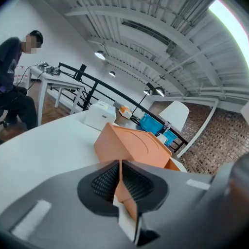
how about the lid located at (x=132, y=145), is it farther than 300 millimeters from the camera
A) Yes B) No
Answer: B
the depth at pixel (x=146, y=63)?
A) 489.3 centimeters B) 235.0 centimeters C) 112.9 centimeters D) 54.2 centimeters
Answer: B
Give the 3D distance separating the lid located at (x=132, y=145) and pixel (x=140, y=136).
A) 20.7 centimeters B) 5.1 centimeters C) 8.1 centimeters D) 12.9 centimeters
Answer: C
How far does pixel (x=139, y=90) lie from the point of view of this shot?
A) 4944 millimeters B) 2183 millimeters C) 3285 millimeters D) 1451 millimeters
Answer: A
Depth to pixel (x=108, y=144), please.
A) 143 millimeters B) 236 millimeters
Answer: A
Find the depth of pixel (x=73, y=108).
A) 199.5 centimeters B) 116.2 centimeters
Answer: B
